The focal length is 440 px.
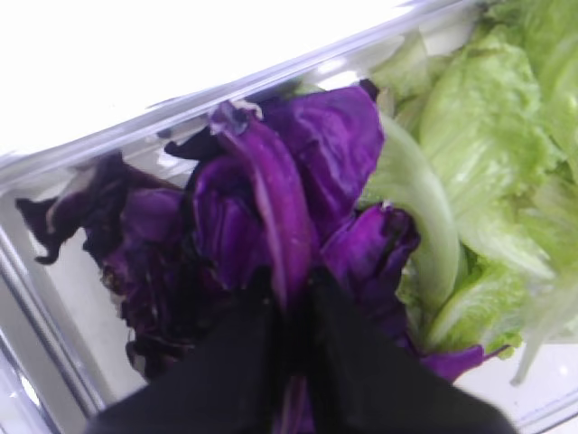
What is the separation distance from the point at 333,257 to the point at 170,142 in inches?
2.60

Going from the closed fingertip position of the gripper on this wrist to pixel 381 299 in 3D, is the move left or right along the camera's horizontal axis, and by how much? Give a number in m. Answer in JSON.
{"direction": "right", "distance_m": 0.029}

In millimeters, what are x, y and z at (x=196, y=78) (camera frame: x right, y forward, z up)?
(-32, 153, 41)

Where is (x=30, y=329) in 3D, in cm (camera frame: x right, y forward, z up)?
(-9.3, 16.0, -4.8)

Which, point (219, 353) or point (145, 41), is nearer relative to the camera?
point (219, 353)

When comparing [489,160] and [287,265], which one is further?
[489,160]

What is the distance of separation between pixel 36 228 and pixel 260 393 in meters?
0.087

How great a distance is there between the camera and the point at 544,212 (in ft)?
0.474

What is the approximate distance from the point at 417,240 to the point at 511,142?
41 millimetres

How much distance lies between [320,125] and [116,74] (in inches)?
2.79

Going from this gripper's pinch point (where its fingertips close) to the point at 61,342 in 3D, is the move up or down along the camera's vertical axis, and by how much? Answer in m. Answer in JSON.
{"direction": "down", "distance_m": 0.025}

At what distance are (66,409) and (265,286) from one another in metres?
0.118

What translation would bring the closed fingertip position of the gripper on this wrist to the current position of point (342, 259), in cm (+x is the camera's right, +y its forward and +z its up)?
(1.6, 2.1, 0.8)

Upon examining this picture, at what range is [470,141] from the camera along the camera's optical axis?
132mm

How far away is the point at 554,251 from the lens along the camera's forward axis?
15.0 cm

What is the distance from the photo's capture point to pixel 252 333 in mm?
82

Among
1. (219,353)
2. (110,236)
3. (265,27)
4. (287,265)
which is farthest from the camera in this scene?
(265,27)

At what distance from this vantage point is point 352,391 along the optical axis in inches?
2.44

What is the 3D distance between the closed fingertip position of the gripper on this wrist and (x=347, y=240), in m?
0.030

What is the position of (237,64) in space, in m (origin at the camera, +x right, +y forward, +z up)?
(-0.018, 0.154, 0.046)

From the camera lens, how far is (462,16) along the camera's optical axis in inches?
6.21

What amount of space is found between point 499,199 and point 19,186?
138 mm

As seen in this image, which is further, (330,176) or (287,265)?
(330,176)

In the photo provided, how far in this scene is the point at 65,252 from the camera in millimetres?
156

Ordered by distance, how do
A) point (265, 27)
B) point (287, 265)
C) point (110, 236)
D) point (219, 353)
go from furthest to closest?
point (265, 27), point (110, 236), point (287, 265), point (219, 353)

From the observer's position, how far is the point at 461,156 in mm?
135

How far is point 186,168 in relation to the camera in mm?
155
